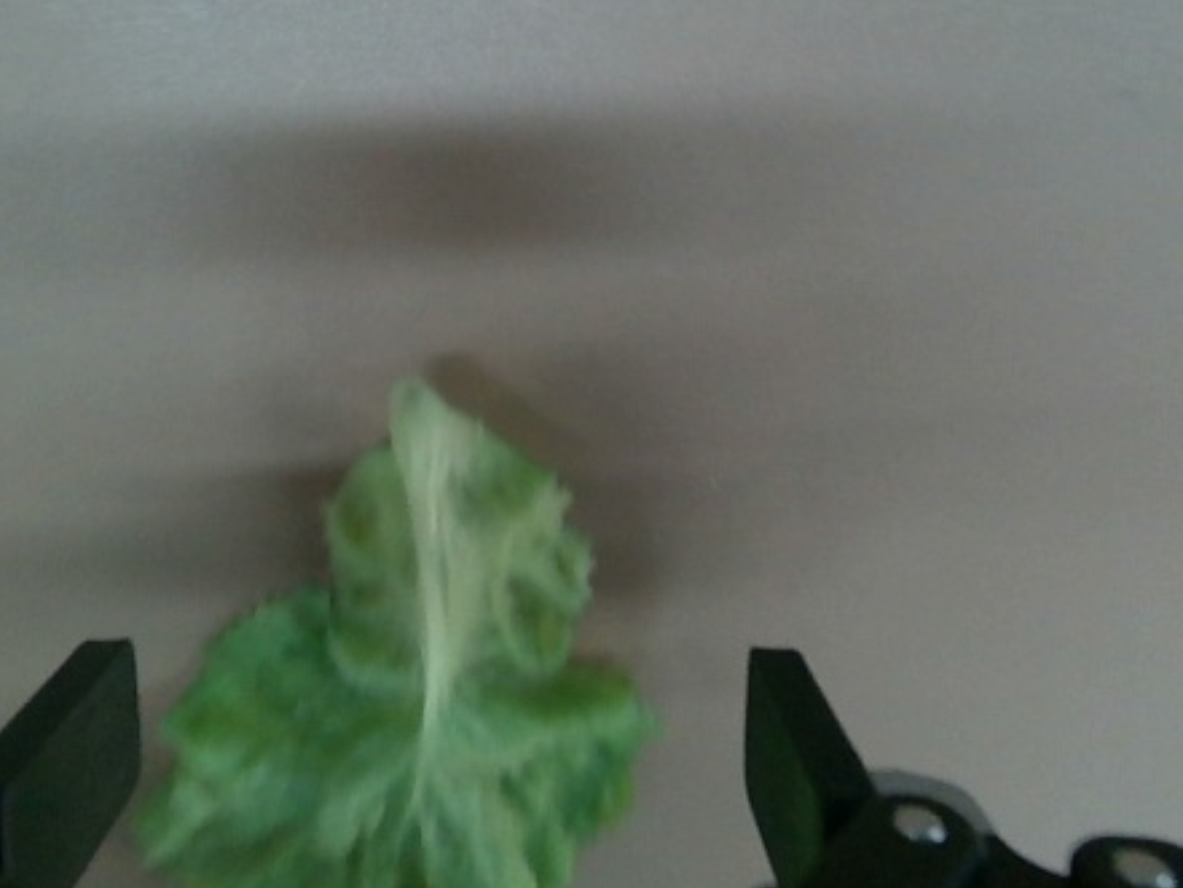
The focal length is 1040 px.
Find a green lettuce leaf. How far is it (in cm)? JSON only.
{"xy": [401, 760], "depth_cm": 24.1}
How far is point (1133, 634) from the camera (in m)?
0.274
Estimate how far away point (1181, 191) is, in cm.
24.6
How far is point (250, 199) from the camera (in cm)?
22.6
